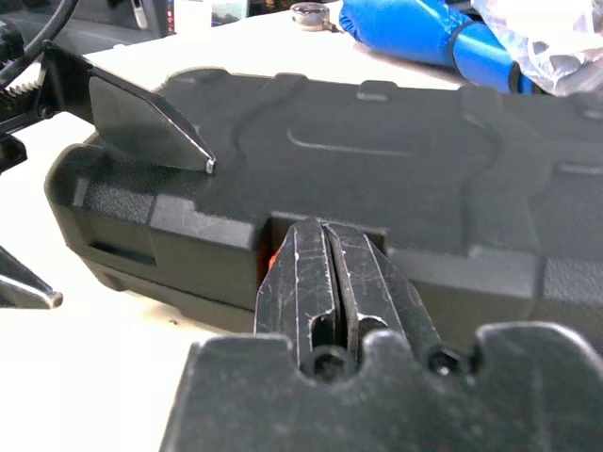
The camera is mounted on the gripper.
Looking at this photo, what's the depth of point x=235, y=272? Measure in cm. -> 12.6 cm from the camera.
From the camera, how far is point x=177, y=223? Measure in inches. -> I'd say 5.1 in.
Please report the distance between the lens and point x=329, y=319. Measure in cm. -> I'd say 6.1 cm.
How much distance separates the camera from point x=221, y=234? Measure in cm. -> The camera is 12.5 cm from point x=221, y=234.
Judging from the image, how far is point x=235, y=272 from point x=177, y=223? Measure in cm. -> ~2.7 cm
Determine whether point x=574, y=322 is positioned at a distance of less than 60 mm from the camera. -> No.
